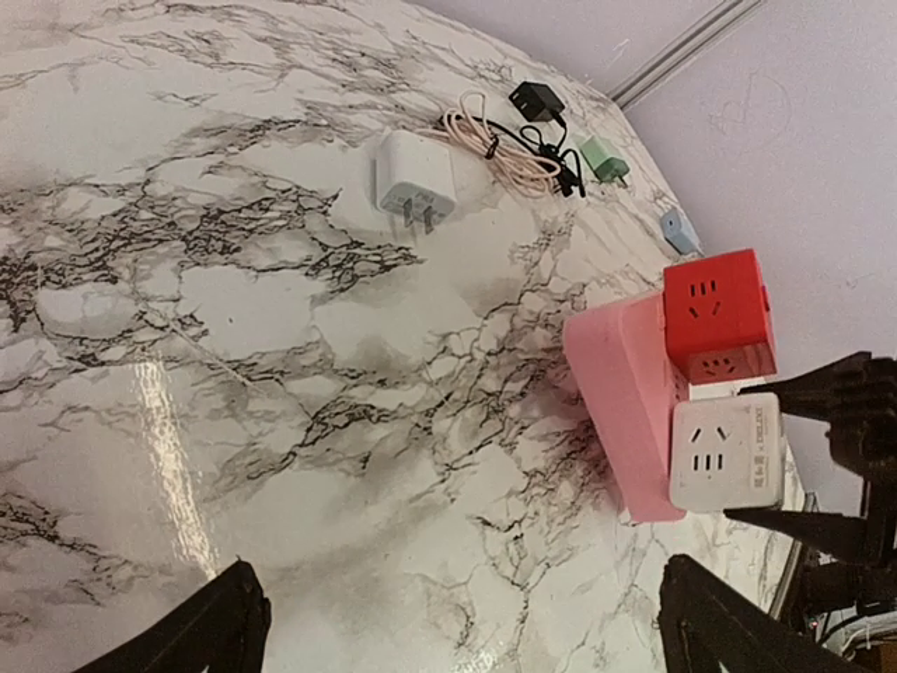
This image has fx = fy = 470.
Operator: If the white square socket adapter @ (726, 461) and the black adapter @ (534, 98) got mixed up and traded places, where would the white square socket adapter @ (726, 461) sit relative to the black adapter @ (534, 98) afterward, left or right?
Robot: left
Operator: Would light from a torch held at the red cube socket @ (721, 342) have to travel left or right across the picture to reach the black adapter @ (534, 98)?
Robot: left
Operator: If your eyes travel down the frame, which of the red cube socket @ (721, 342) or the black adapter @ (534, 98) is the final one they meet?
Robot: the red cube socket
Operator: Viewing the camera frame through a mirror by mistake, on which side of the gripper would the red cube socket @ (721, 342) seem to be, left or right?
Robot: left
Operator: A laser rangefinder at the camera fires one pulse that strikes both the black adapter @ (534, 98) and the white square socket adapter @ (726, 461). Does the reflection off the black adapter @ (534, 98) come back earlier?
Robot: no
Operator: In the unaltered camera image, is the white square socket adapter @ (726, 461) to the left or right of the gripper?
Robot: right
